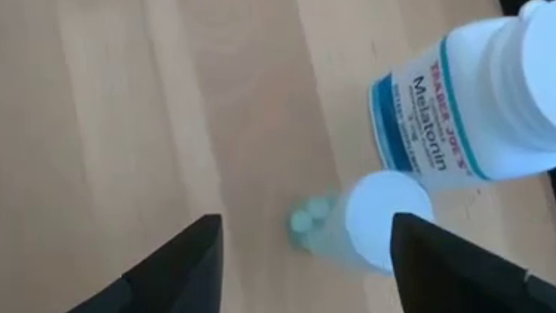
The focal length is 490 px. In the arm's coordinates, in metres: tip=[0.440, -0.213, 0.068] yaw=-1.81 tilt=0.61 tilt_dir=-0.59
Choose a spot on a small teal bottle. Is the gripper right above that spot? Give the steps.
Small teal bottle: pixel (361, 224)
Where the gripper would land: (245, 252)
Offset right in the image ≈ 0.018 m
Offset up in the image ≈ 0.005 m
Image right, in the arm's axes = (cos(yaw), sin(yaw)) = (cos(-1.81), sin(-1.81)) = (-0.237, -0.972)
Image up, in the arm's axes = (-sin(yaw), cos(yaw)) = (0.972, -0.237)
Move = offset right × image right + offset up × image up = 0.018 × (-0.237, -0.972) + 0.005 × (0.972, -0.237) = (0.001, -0.019) m
Target = tip + move = (0.440, -0.213) + (0.001, -0.019) = (0.441, -0.232) m
Distance to move = √(0.001² + (-0.019)²) = 0.019 m
Lined up (within 0.02 m)? 0.019 < 0.02, so yes
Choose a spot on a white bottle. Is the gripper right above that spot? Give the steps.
White bottle: pixel (501, 98)
Where the gripper would land: (245, 252)
Offset right in the image ≈ 0.055 m
Offset up in the image ≈ 0.038 m
Image right, in the arm's axes = (cos(yaw), sin(yaw)) = (cos(-1.81), sin(-1.81)) = (-0.237, -0.972)
Image up, in the arm's axes = (-sin(yaw), cos(yaw)) = (0.972, -0.237)
Move = offset right × image right + offset up × image up = 0.055 × (-0.237, -0.972) + 0.038 × (0.972, -0.237) = (0.024, -0.062) m
Target = tip + move = (0.440, -0.213) + (0.024, -0.062) = (0.464, -0.275) m
Distance to move = √(0.024² + (-0.062)²) = 0.066 m
Lined up (within 0.02 m)? 0.066 ≥ 0.02, so no
